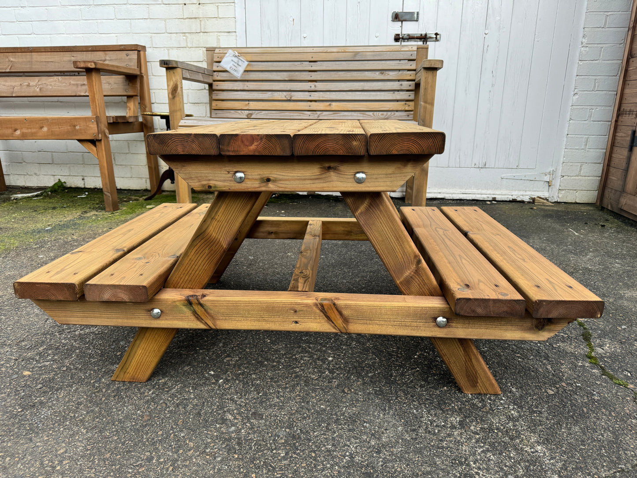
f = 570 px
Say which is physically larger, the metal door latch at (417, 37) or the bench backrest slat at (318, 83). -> the bench backrest slat
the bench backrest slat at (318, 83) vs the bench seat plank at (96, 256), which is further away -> the bench backrest slat
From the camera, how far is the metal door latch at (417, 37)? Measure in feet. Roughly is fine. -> roughly 11 feet
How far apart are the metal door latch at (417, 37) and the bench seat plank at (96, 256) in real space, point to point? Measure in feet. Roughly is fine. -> roughly 8 feet
